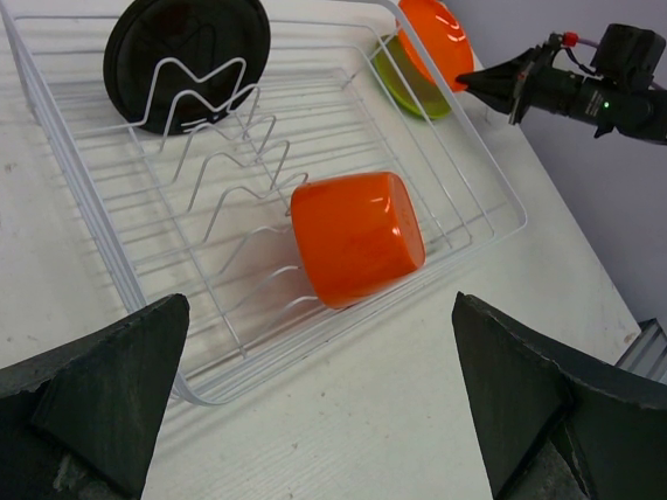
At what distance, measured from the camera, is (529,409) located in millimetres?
87

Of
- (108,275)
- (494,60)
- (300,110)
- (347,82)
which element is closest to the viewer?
(108,275)

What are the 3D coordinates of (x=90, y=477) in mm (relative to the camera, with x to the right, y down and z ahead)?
(-51, 48, 95)

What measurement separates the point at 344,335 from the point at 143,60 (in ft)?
0.967

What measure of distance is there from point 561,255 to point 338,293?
527mm

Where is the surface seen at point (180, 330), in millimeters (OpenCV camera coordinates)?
(-49, 26, 146)

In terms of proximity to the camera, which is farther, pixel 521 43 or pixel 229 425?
pixel 521 43

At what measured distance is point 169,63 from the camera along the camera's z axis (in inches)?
14.56

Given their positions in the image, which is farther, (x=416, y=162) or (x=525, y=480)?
(x=416, y=162)

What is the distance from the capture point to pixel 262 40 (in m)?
0.404

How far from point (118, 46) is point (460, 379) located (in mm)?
451

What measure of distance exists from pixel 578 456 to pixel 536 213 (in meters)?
0.739

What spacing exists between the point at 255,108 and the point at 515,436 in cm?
46.0

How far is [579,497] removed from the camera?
7.0cm

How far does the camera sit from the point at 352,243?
1.122 ft

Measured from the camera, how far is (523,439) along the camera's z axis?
90 mm

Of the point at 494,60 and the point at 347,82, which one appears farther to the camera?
the point at 494,60

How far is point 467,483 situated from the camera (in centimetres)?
45.1

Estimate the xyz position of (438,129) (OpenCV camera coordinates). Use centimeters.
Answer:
(15.9, -18.3, 68.4)

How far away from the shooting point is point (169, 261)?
383 mm

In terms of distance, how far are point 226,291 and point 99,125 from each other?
0.184m

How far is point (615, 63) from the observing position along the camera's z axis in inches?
20.99

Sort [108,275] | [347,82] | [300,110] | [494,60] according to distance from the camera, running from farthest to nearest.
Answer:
[494,60]
[347,82]
[300,110]
[108,275]
